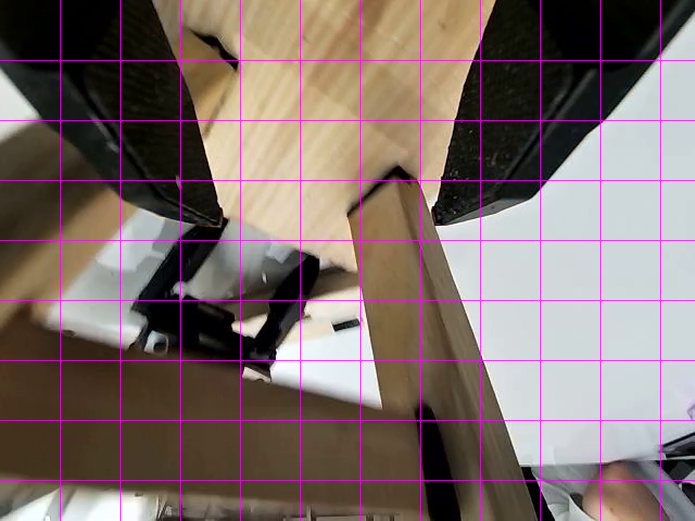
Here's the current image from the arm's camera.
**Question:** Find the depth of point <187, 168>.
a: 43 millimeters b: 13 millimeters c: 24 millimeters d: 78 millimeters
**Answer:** d

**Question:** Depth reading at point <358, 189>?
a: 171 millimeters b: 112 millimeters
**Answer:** a

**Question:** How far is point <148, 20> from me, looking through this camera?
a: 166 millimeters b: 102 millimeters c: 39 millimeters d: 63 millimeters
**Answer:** d

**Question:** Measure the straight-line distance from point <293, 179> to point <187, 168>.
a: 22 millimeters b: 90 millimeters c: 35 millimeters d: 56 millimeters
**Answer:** b

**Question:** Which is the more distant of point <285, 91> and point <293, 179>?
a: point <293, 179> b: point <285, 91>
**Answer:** a

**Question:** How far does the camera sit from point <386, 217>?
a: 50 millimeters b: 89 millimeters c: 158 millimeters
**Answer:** c

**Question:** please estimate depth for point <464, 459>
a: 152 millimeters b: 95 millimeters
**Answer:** b

